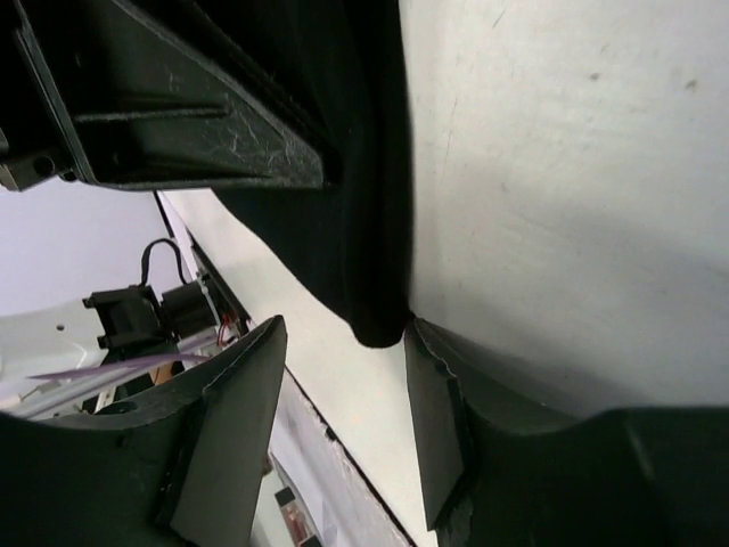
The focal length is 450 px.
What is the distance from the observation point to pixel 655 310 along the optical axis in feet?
0.242

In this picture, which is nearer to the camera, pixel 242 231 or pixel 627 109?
pixel 627 109

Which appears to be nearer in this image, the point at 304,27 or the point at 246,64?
the point at 304,27

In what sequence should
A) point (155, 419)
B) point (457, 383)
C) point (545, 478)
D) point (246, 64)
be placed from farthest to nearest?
point (246, 64) > point (457, 383) > point (155, 419) > point (545, 478)

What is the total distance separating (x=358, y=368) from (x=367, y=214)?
11.0cm

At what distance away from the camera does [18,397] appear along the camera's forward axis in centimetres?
69.2

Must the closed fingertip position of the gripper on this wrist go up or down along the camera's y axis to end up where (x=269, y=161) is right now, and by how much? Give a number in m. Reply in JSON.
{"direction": "up", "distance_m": 0.054}

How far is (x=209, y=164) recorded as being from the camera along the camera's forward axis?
148 millimetres

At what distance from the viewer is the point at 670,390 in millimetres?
77

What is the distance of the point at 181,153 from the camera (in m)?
0.149

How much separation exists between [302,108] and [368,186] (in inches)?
1.43

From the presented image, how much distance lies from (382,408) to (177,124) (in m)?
0.145

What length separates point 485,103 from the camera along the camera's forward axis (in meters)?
0.087

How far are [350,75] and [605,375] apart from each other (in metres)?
0.087

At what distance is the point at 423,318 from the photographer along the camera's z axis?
142mm

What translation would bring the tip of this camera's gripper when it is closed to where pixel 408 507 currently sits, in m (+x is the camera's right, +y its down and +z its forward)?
(0.029, 0.102, 0.082)

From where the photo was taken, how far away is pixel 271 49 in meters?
0.134

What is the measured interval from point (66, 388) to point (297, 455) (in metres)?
0.409

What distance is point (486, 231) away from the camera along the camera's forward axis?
4.00 inches

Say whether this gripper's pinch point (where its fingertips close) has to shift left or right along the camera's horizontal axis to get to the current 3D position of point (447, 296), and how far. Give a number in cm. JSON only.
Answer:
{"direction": "right", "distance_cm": 2.9}

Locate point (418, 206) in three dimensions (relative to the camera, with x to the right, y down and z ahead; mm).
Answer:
(15, -20, 121)

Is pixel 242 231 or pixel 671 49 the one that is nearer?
pixel 671 49

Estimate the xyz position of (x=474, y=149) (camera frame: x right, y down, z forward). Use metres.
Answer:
(0.023, -0.028, 0.095)

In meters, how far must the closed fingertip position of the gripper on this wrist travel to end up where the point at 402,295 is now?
0.023

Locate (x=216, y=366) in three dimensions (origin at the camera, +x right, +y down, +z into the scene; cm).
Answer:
(-3.3, 1.9, 10.0)

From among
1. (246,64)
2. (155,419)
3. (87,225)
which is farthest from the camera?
(87,225)
